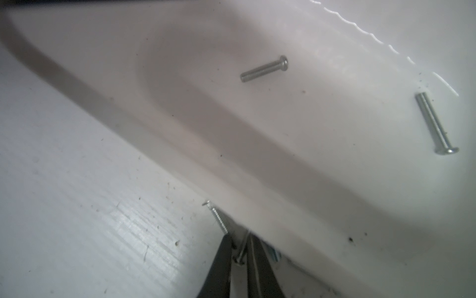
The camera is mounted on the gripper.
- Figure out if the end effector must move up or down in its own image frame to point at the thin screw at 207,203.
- Up
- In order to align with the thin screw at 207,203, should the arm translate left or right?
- Left
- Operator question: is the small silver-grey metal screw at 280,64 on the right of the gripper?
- Yep
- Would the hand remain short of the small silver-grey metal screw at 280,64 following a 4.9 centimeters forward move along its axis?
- Yep
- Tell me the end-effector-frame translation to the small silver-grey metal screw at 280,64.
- Right 3.0 centimeters / up 8.4 centimeters / forward 7.4 centimeters
